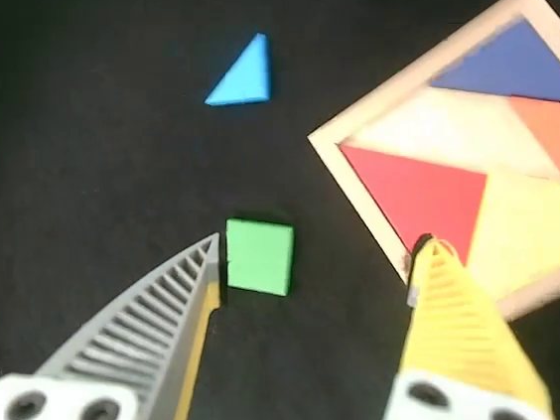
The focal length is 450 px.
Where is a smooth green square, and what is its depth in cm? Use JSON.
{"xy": [259, 258], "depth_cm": 23.7}
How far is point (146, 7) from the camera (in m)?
0.263
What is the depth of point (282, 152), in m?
0.242
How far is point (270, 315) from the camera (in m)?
0.244
